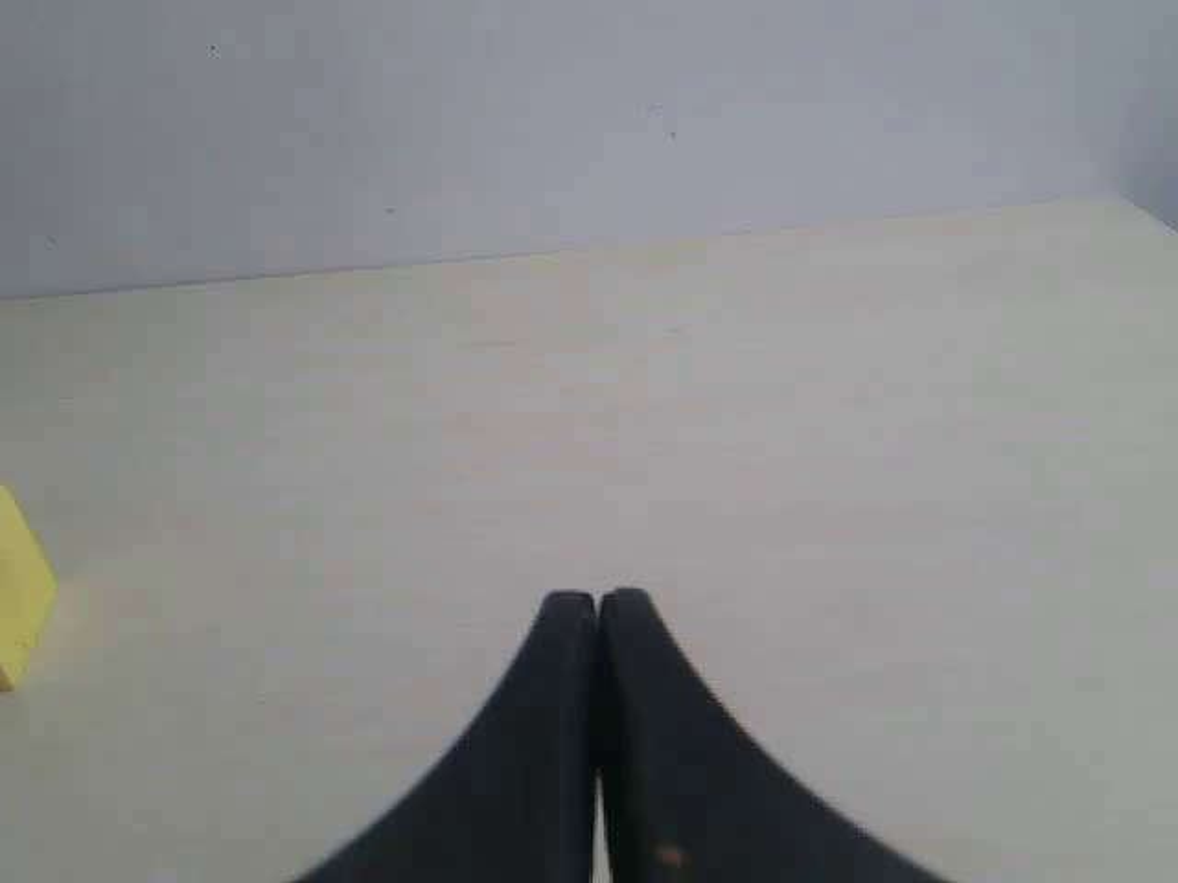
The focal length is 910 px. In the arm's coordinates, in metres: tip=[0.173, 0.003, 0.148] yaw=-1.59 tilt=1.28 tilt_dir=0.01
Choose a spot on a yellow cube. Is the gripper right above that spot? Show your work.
Yellow cube: pixel (30, 615)
Where the gripper would land: below the picture
Error right in the picture ~ -0.249 m
Error up in the picture ~ 0.181 m
Picture right, in the arm's axes = (cos(yaw), sin(yaw)) = (cos(-1.59), sin(-1.59)) = (-0.019, -1.000)
Picture up, in the arm's axes = (-sin(yaw), cos(yaw)) = (1.000, -0.019)
Move = error right * picture right + error up * picture up = -0.249 * (-0.019, -1.000) + 0.181 * (1.000, -0.019) = (0.186, 0.246) m
Goal = tip + move = (0.173, 0.003) + (0.186, 0.246) = (0.359, 0.249) m
Length of the move = sqrt(0.186**2 + 0.246**2) = 0.308 m
Lined up (within 0.02 m)? 0.308 >= 0.02, so no
